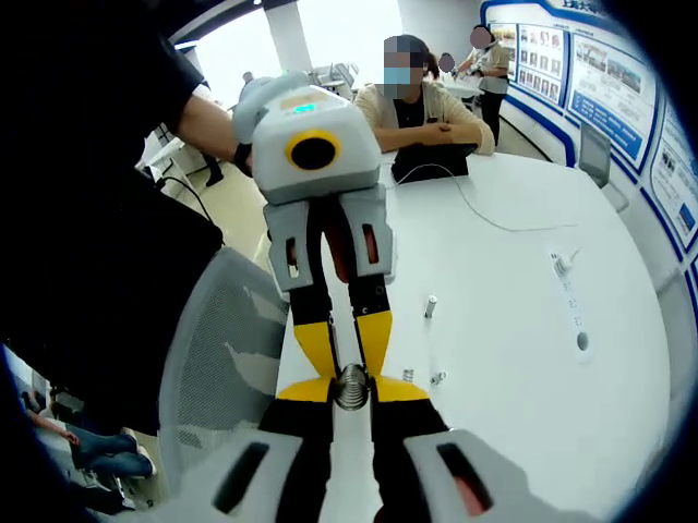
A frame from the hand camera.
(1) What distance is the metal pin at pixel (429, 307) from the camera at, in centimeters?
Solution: About 34cm
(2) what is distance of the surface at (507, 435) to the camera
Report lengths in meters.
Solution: About 0.23m
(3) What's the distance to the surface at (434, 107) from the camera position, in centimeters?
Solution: About 65cm
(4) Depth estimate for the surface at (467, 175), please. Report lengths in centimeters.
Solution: About 57cm
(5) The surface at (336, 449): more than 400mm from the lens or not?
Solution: No
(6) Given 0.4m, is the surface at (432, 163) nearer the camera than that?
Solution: No
